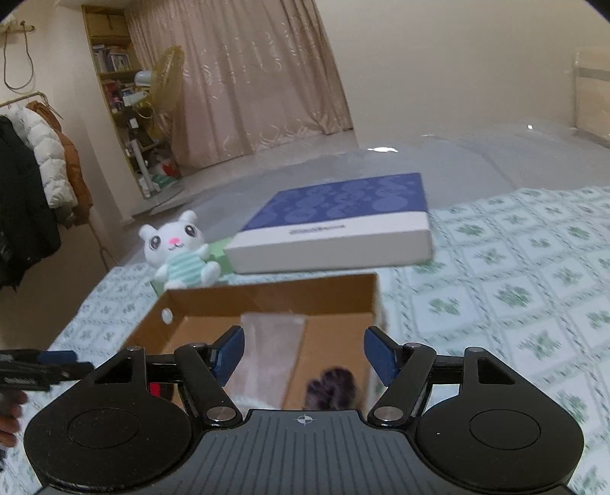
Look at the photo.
1. Depth reading at pixel (537, 216)?
386 millimetres
2. Pick the farther one: pixel (84, 140) or pixel (478, 197).
pixel (84, 140)
3. How far are pixel (84, 140) and pixel (208, 98) from each other?
958 millimetres
4. distance from camera to pixel (208, 98)?
1764 millimetres
